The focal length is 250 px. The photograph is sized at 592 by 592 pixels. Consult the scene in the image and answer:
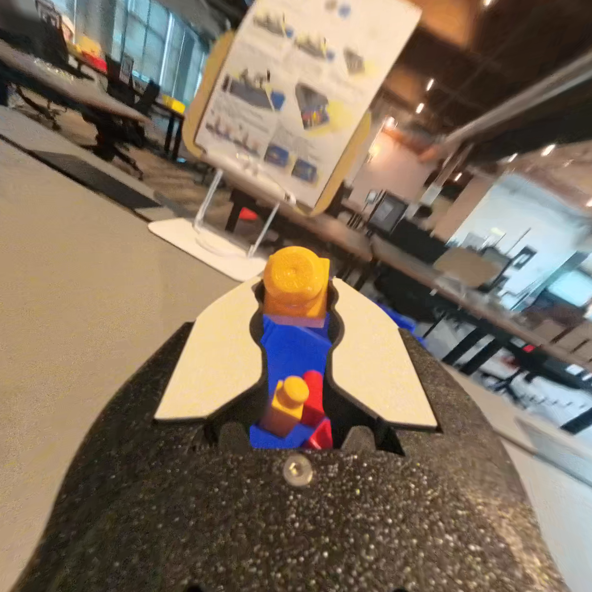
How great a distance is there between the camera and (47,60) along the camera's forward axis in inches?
116.75

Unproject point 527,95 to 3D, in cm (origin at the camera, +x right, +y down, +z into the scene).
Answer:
(261.0, -226.6, 280.2)

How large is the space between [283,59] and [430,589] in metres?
0.655

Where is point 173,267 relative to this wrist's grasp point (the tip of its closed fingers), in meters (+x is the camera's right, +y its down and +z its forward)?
(-0.203, -0.037, 0.268)

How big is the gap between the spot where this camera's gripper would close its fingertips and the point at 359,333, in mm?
65

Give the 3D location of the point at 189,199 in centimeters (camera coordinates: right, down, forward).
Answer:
(-135.8, -122.8, 315.6)

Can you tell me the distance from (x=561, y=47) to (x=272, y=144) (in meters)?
4.493

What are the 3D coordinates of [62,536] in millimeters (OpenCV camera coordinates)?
(-40, 42, 43)

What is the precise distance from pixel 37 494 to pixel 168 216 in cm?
52.4

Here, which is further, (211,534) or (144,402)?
(144,402)

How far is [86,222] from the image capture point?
0.404m

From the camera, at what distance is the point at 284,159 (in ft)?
1.622

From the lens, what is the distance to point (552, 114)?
10.335ft

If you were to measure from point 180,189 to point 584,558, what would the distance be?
400.6 centimetres

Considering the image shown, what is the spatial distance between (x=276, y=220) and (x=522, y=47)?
377.7 centimetres

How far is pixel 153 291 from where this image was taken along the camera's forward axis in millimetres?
343

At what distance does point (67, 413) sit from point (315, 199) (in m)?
0.473

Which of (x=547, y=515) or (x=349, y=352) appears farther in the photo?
(x=547, y=515)

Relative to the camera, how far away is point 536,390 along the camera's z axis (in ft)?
9.305

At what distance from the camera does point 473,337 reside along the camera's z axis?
2.022 meters

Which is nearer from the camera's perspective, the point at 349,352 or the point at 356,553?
the point at 356,553

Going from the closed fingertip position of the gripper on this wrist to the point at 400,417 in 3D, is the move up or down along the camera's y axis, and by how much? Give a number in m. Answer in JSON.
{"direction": "down", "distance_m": 0.041}

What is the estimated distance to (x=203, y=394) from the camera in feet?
0.218

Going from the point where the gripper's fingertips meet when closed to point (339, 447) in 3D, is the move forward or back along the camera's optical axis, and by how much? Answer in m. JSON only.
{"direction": "forward", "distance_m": 0.074}

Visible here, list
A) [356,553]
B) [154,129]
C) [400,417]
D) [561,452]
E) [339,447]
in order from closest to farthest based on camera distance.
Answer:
[356,553], [400,417], [339,447], [561,452], [154,129]

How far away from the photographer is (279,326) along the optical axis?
0.406 metres

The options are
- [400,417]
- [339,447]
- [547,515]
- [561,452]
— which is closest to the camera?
[400,417]
